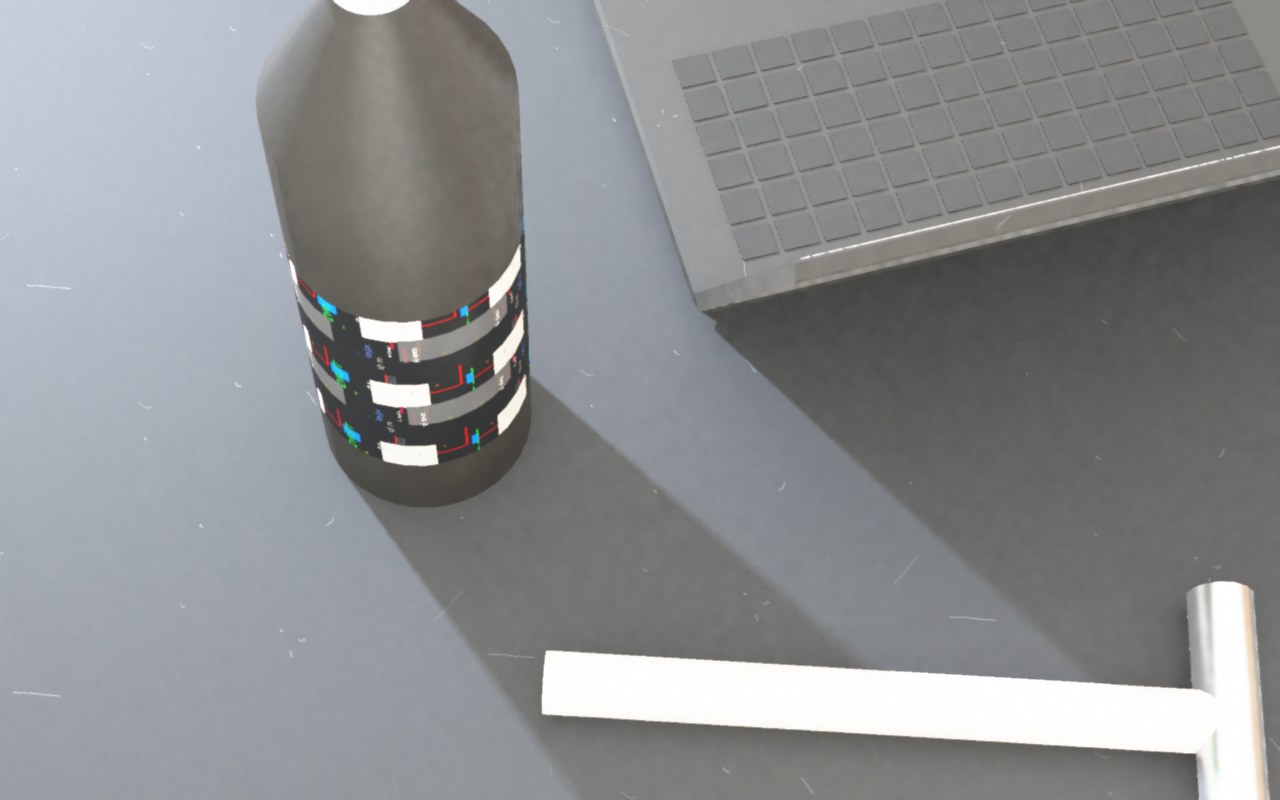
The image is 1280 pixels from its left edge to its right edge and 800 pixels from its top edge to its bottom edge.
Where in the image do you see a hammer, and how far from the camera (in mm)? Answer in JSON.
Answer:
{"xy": [963, 701], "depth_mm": 884}

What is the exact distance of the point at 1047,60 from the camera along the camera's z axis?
104.4 cm

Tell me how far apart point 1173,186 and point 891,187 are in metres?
0.213

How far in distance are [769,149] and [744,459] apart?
0.150 m

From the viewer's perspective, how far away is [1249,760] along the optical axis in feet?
2.869

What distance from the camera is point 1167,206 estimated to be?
3.360 feet

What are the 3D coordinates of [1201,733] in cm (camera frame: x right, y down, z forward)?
(21.9, 13.0, 88.3)

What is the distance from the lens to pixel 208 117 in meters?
1.034

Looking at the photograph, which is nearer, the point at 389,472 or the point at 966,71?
the point at 389,472

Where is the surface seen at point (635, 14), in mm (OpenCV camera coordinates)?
(-2, -179, 1052)

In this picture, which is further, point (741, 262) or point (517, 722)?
point (741, 262)

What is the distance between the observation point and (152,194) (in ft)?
3.327

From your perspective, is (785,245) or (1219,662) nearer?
(1219,662)

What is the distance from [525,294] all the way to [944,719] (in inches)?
9.14

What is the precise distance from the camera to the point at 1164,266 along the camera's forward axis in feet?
3.311

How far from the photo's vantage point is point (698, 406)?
0.971 m

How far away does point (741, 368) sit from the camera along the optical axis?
38.57 inches

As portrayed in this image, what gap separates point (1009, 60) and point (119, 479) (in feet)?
1.453
